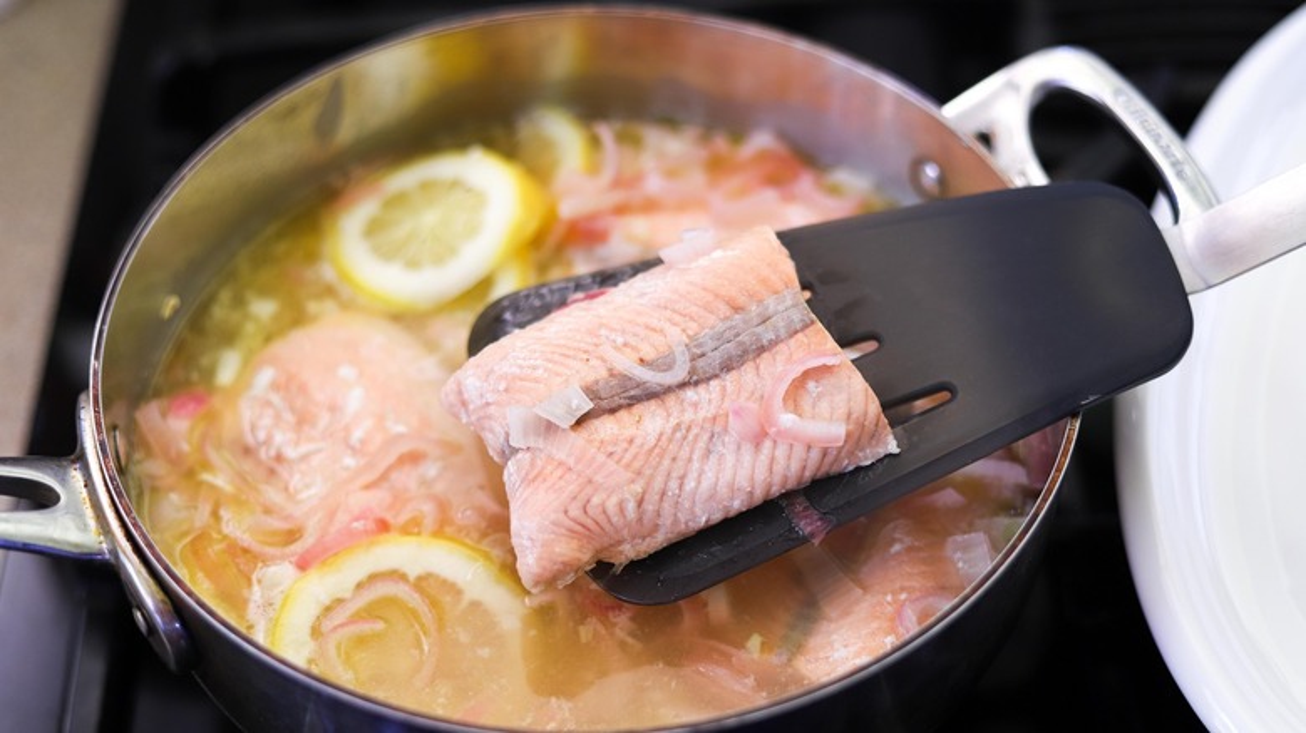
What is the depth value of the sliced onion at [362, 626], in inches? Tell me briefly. The depth of the sliced onion at [362, 626] is 20.3 inches.
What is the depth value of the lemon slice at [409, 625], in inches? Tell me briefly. The depth of the lemon slice at [409, 625] is 20.4 inches.
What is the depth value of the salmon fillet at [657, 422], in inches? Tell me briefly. The depth of the salmon fillet at [657, 422] is 19.8 inches.
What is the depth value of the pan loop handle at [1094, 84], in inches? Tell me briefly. The depth of the pan loop handle at [1094, 84] is 22.7 inches.
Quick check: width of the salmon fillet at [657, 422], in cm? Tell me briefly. Width-wise, the salmon fillet at [657, 422] comes in at 9.1 centimeters.
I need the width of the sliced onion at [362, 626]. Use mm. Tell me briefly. The sliced onion at [362, 626] is roughly 27 millimeters across.
